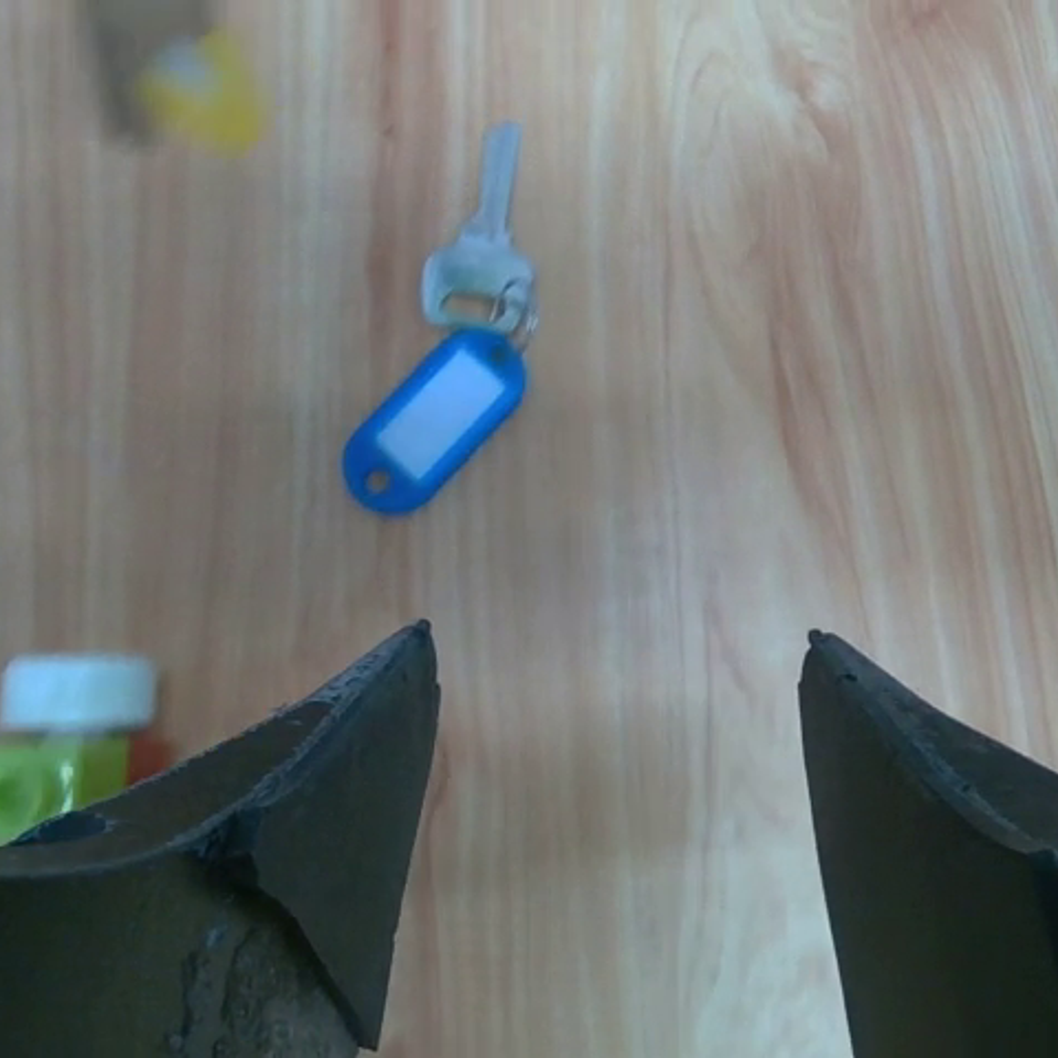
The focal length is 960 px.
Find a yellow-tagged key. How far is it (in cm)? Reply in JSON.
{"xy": [199, 93], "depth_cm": 22.4}
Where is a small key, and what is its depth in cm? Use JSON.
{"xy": [477, 274], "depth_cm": 22.0}
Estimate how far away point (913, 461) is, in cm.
22.3
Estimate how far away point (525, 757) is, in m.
0.21
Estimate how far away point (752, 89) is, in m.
0.23
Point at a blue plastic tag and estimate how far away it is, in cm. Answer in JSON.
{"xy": [433, 424], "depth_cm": 21.2}
